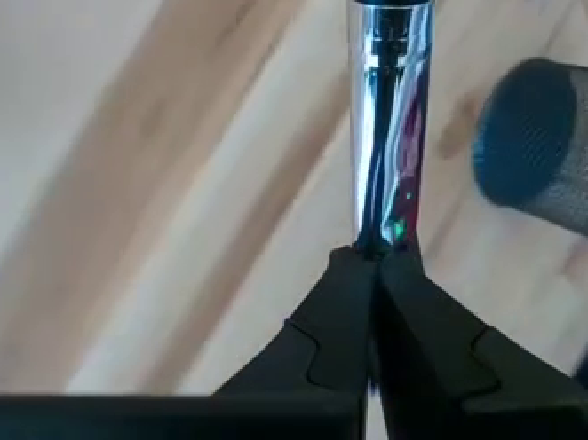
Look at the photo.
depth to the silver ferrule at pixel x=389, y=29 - 8.2 cm
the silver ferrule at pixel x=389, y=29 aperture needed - 1.2 cm
